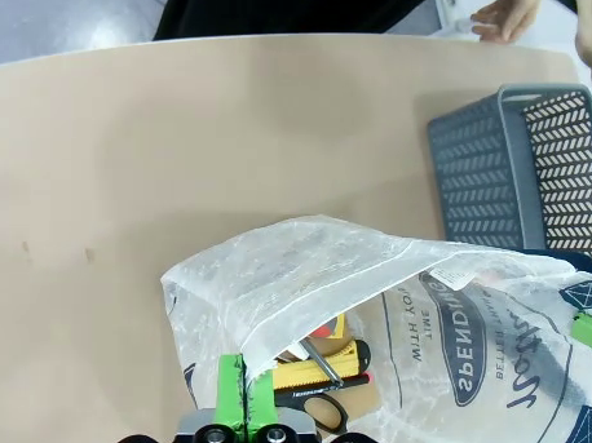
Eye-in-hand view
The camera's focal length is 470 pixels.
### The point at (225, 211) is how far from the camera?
44.5 cm

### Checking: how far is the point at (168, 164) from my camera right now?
42.2 cm

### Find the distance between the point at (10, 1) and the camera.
110.3 cm

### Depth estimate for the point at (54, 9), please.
116.1 cm

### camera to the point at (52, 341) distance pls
36.3 cm

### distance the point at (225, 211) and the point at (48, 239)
16.8 cm

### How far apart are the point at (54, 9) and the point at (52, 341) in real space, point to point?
119.3 cm

